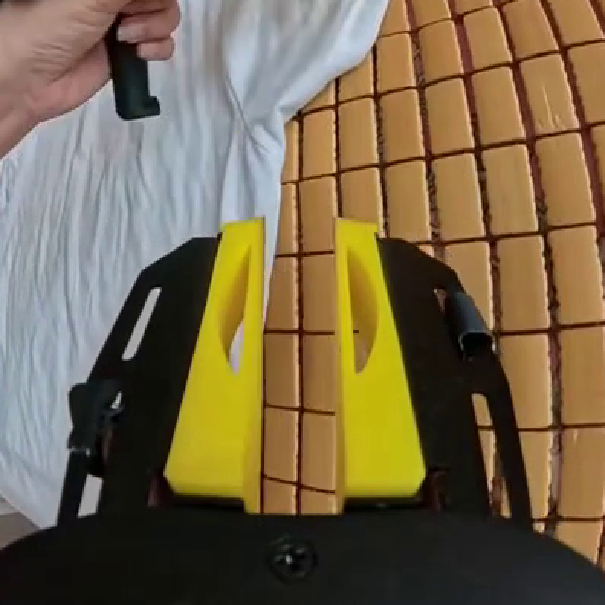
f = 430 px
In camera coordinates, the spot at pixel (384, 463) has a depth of 6.6 cm.
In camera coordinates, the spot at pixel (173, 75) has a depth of 26.6 cm.
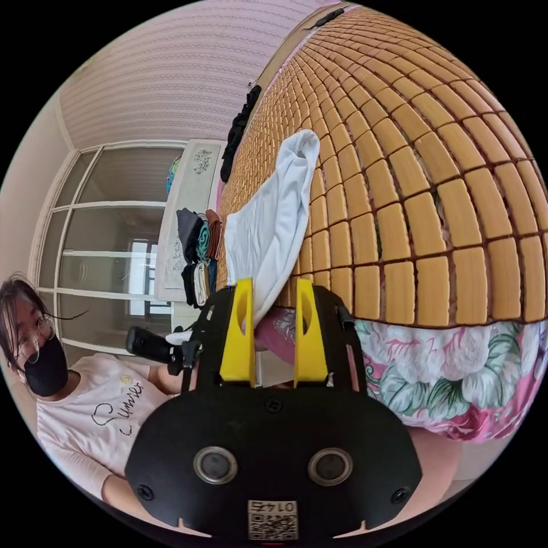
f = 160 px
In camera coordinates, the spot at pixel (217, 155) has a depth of 132.6 cm.
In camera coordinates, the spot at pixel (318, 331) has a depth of 7.6 cm.
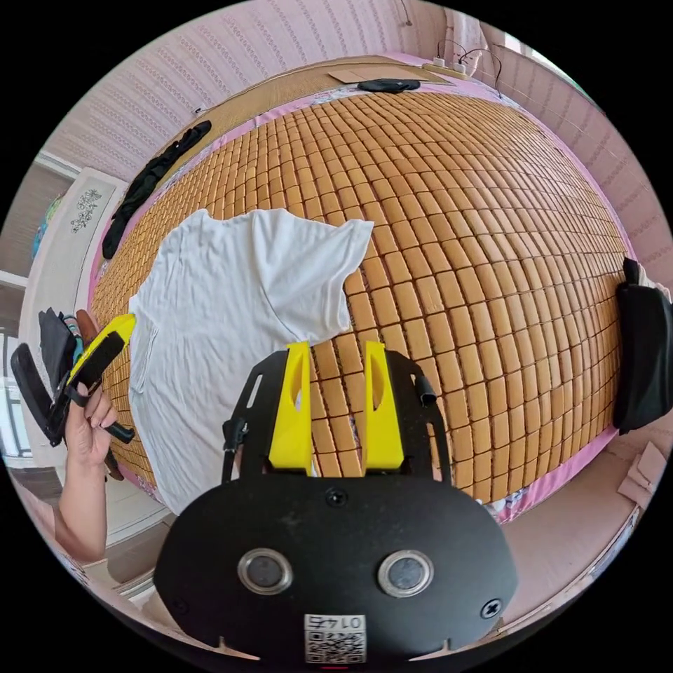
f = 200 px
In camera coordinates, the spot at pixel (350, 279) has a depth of 18.3 cm.
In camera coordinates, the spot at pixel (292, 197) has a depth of 20.9 cm.
